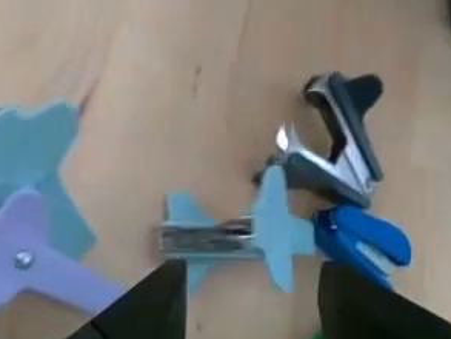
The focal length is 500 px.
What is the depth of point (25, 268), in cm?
12.5
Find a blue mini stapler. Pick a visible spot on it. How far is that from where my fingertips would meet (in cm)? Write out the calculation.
Where the fingertips would meet: at (260, 285), depth ≈ 10.9 cm
Blue mini stapler: at (362, 241), depth ≈ 19.3 cm
Forward = object depth - fingertip depth = 19.3 - 10.9 = 8.4 cm
Right of the fingertips ≈ 4.7 cm
Down from the fingertips ≈ -0.3 cm
Straight-line distance = sqrt(forward^2 + right^2 + down^2) = sqrt(8.4^2 + 4.7^2 + (-0.3)^2) = 9.6 cm
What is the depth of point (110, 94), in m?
0.177
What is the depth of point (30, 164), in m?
0.123
